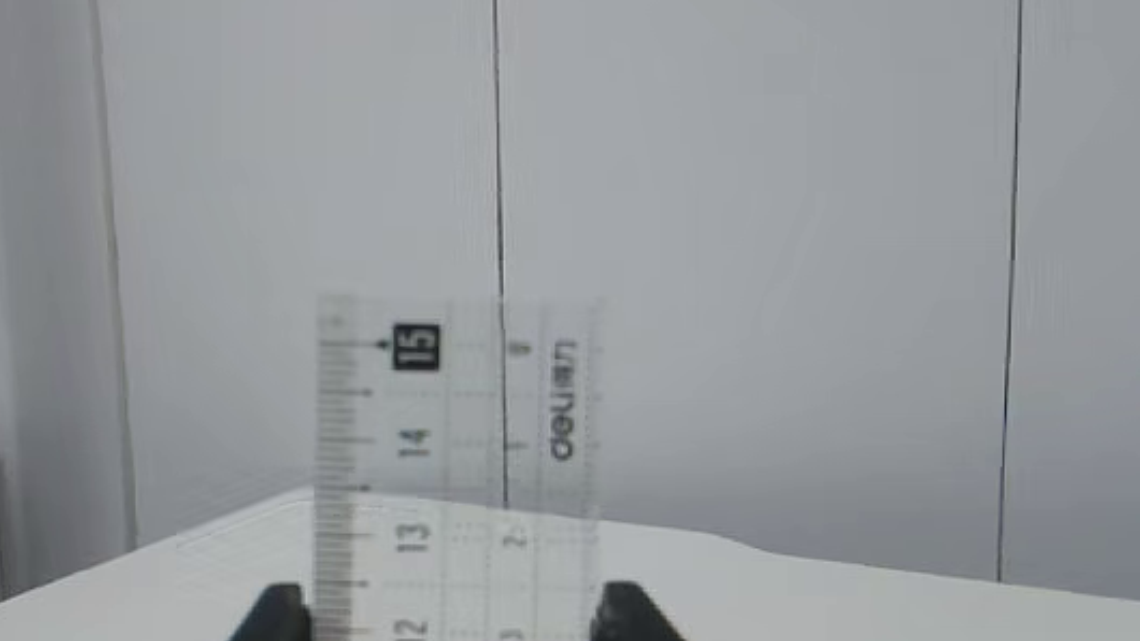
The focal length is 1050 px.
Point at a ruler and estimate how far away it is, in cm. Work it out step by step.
Position in the image: (459, 442)
Opposite edges: (315, 622), (586, 622)
Size in the image = 586 - 315 = 271 px
Actual size ≈ 2.7 cm
Depth = focal length × actual size / size in the image = 1050 × 2.7 / 271 = 10.5 cm
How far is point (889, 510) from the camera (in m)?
0.824
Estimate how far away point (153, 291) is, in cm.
114.6
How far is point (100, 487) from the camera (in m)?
1.267
